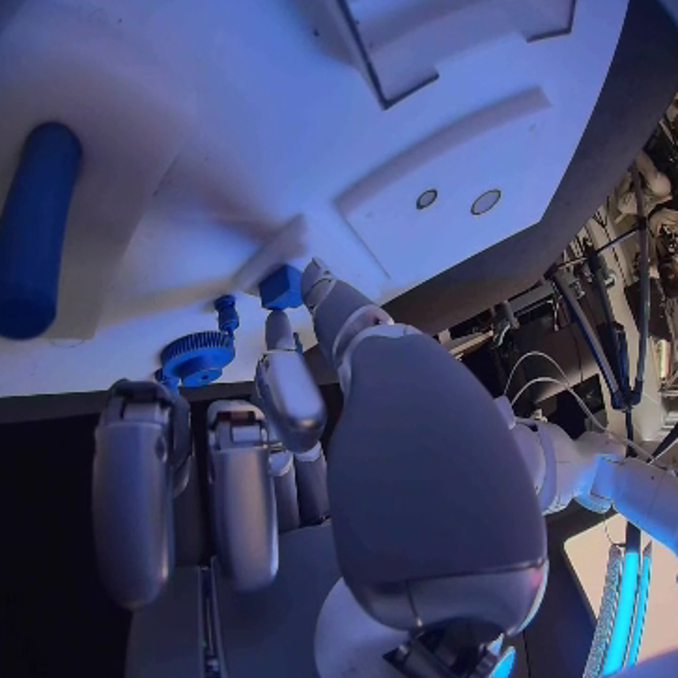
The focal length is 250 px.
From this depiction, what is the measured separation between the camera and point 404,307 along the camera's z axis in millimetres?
311

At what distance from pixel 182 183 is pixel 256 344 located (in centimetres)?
16.7

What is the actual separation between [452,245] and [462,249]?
2.2 centimetres

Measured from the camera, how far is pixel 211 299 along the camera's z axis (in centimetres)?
14.3

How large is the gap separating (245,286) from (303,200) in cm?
5.2

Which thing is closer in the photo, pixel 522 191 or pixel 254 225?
pixel 254 225

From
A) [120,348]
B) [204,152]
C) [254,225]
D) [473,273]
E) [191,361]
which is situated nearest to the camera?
[204,152]

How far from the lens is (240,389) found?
36.6 centimetres

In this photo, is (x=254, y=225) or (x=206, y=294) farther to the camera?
(x=206, y=294)

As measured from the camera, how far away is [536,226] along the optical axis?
0.732 ft

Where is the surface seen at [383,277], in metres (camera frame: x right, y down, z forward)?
(0.037, -0.041, 0.204)

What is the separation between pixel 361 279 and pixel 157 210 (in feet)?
0.45

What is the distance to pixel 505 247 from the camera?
24.9 centimetres

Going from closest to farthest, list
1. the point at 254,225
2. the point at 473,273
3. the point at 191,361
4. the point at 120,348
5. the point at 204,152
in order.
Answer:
1. the point at 204,152
2. the point at 254,225
3. the point at 120,348
4. the point at 191,361
5. the point at 473,273

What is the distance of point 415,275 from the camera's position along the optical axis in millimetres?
219

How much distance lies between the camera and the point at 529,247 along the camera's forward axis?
0.27m

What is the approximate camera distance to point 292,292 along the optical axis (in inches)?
5.34

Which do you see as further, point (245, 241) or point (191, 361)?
point (191, 361)

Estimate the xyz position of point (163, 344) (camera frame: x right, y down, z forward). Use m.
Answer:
(-0.127, 0.000, 0.156)

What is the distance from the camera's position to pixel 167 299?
121mm

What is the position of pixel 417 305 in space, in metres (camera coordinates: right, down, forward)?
(0.105, -0.037, 0.326)

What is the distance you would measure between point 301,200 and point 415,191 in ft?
0.18

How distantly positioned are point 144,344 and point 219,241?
9.5 cm
